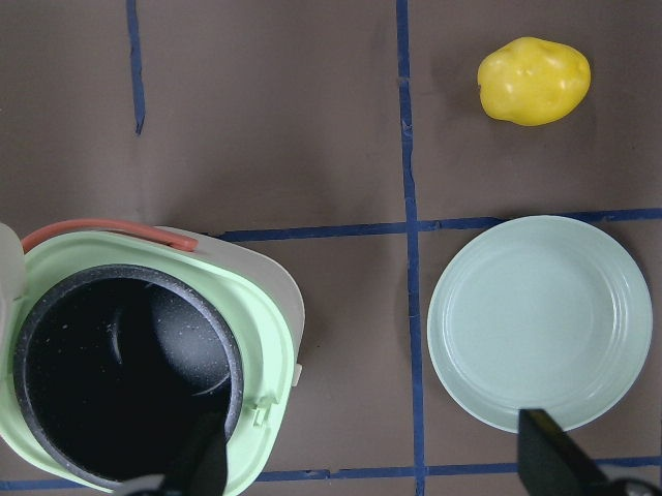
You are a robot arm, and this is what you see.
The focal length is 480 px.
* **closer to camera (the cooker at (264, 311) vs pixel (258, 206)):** cooker at (264, 311)
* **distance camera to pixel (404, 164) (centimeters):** 44.0
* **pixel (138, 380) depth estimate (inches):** 15.2
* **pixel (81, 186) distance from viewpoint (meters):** 0.449
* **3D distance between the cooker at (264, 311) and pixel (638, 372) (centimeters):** 36.4
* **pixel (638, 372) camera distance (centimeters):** 43.7
